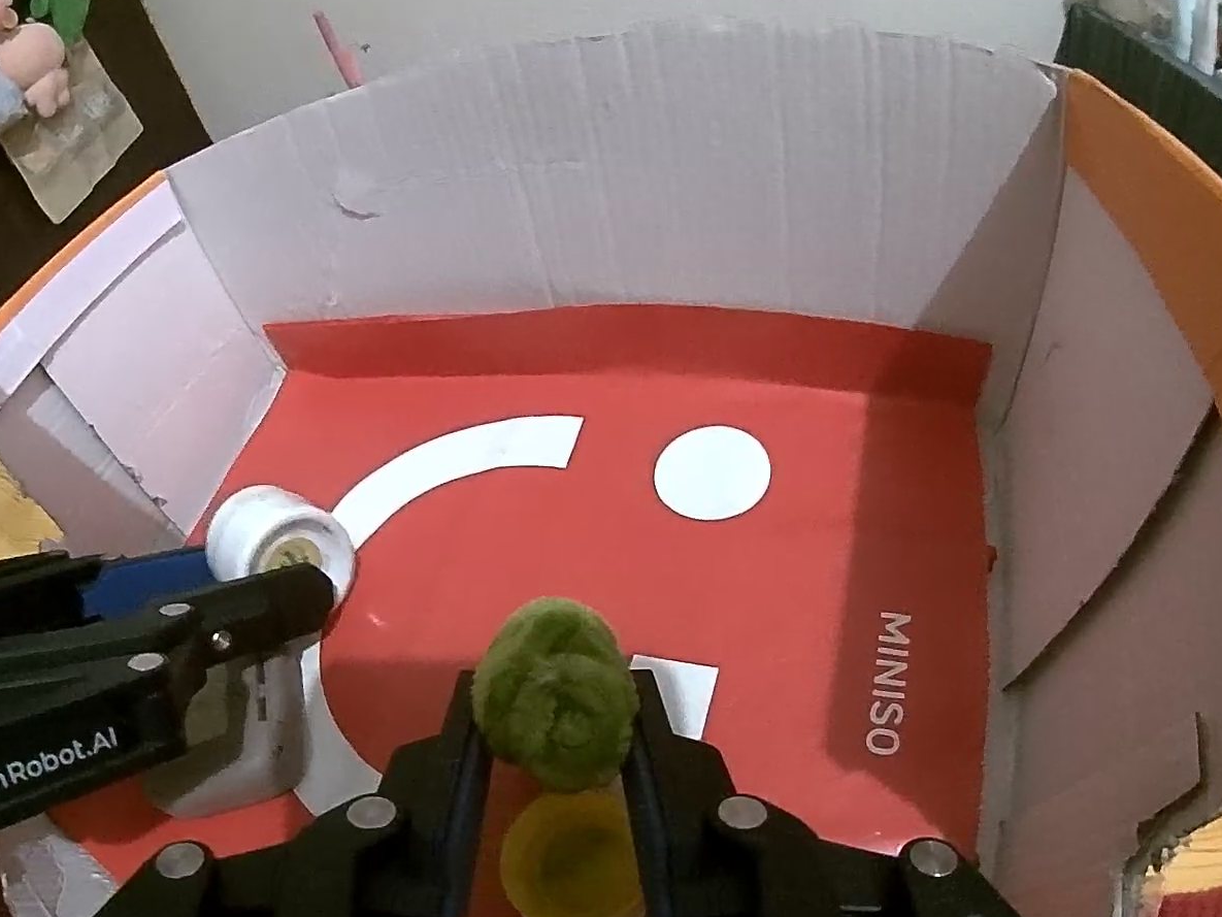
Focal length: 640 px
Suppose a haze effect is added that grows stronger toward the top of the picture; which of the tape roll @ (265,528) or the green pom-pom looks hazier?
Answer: the tape roll
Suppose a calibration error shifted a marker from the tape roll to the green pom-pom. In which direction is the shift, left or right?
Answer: right
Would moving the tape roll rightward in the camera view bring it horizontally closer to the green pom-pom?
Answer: yes
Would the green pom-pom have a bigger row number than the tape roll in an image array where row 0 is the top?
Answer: yes
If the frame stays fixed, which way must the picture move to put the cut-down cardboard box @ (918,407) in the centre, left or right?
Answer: left
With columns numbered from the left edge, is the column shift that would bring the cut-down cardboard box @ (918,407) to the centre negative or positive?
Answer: negative
